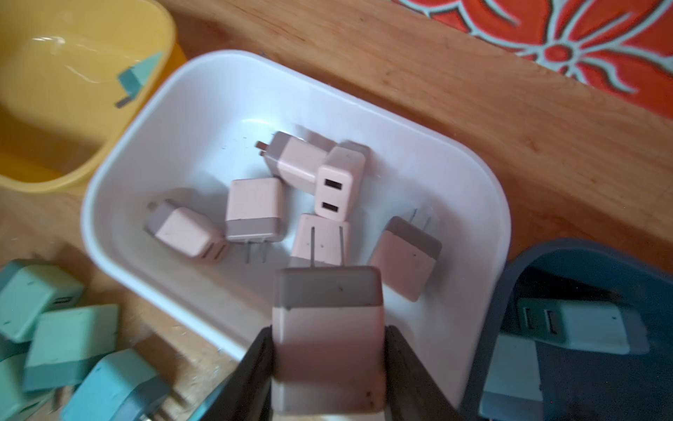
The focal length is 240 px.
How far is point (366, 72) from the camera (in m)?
0.25
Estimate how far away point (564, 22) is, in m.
0.23
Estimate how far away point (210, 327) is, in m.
0.12
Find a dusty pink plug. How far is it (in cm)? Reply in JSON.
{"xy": [327, 309], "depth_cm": 8.1}
